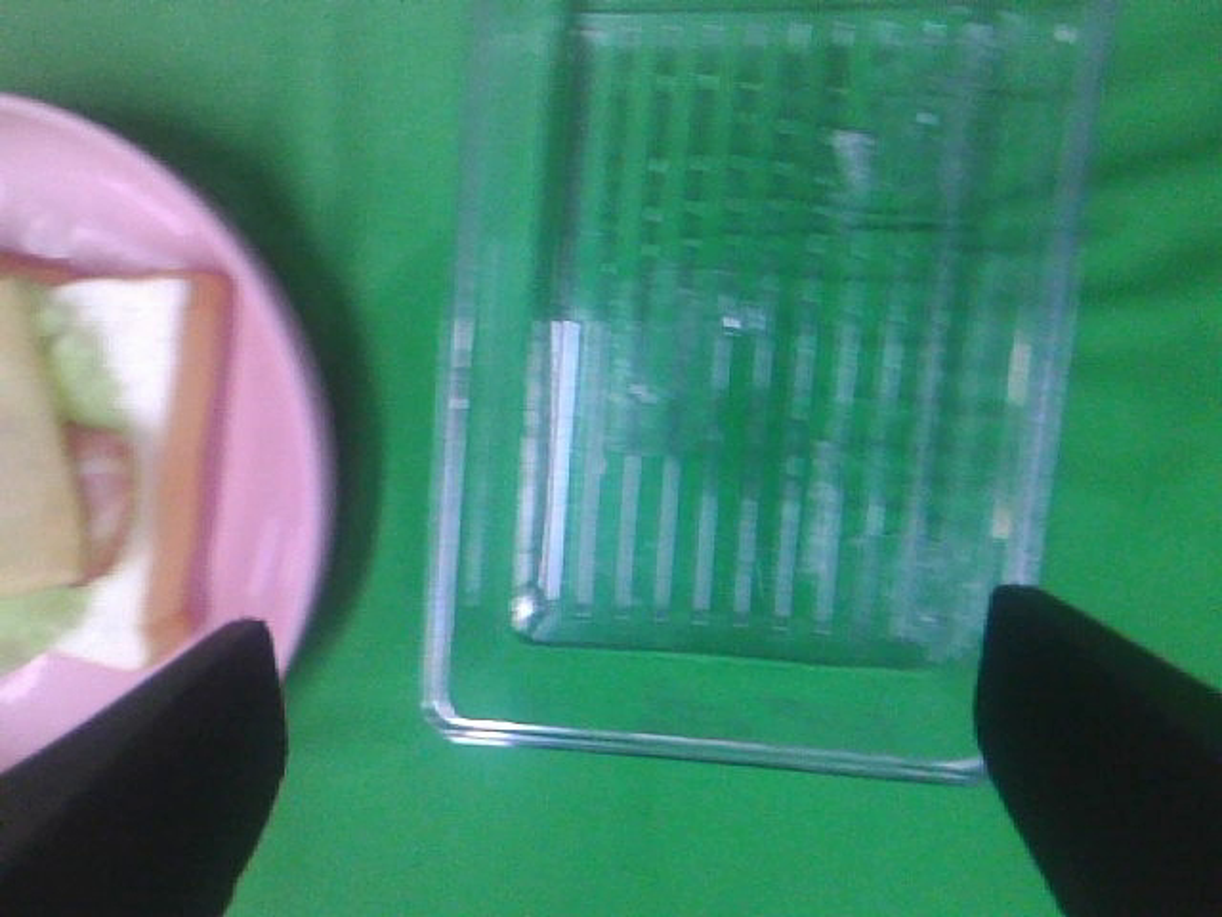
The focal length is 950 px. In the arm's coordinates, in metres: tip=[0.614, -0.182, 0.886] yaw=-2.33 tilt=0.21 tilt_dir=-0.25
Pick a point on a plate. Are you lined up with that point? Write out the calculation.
Plate: pixel (86, 199)
Where the gripper would land: (651, 442)
Error right in the image ≈ -0.159 m
Error up in the image ≈ 0.063 m
Image right, in the arm's axes = (cos(yaw), sin(yaw)) = (cos(-2.33), sin(-2.33)) = (-0.688, -0.725)
Image up, in the arm's axes = (-sin(yaw), cos(yaw)) = (0.725, -0.688)
Move = error right × image right + error up × image up = -0.159 × (-0.688, -0.725) + 0.063 × (0.725, -0.688) = (0.155, 0.072) m
Target = tip + move = (0.614, -0.182) + (0.155, 0.072) = (0.769, -0.110) m
Length of the move = √(0.155² + 0.072²) = 0.171 m
Lined up (within 0.02 m)? 0.171 ≥ 0.02, so no
